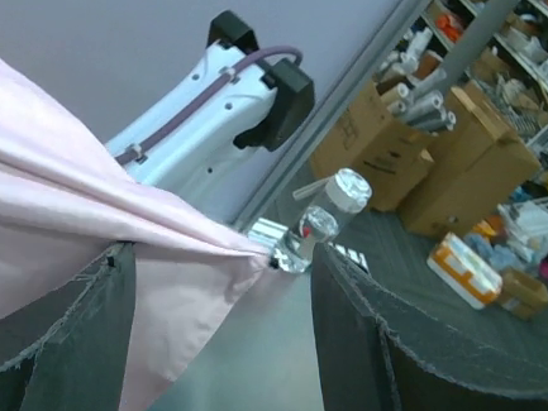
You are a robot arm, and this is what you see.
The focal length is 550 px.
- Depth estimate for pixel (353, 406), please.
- Roughly 101mm.
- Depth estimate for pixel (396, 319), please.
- Roughly 98mm.
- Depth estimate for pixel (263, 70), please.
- Roughly 429mm.
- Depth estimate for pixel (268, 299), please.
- Roughly 883mm.
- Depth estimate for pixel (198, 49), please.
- Roughly 734mm.
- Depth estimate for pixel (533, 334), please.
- Roughly 3178mm.
